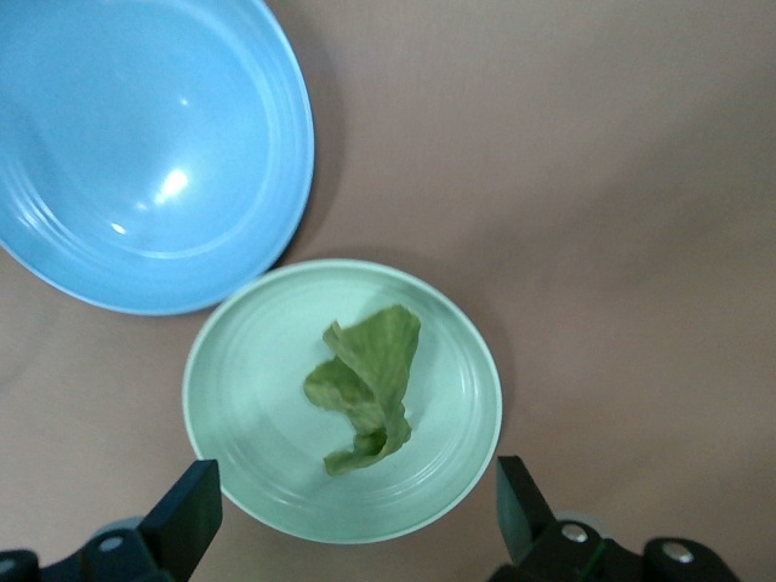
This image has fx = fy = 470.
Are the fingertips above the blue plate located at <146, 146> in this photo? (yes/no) No.
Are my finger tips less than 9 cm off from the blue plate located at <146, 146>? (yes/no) No
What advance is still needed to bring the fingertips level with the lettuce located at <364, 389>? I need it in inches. Something like 4.0 in.
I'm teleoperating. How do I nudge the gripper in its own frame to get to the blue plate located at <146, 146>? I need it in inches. Move 4.8 in left, 5.1 in up and 4.3 in forward.
